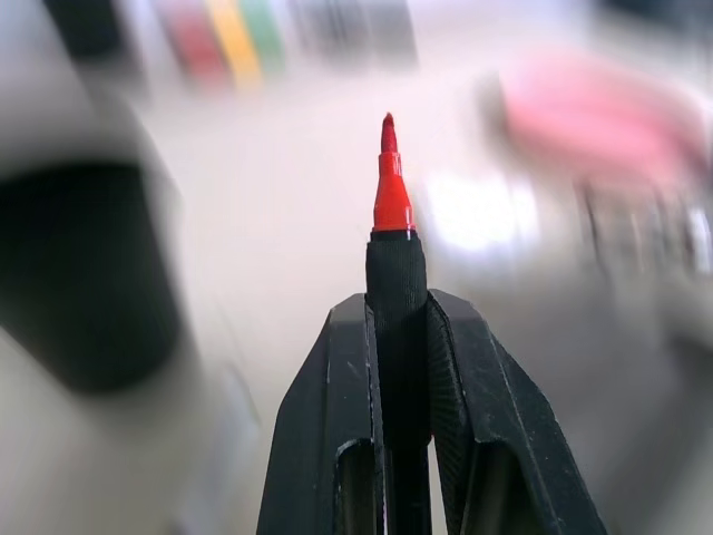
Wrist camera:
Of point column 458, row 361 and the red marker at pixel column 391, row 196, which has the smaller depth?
point column 458, row 361
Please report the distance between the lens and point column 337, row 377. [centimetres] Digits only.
6.6
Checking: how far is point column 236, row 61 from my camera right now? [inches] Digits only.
19.1
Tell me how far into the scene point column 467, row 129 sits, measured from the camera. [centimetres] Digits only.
41.1
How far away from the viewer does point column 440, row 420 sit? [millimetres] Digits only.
72
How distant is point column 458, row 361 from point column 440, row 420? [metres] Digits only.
0.011
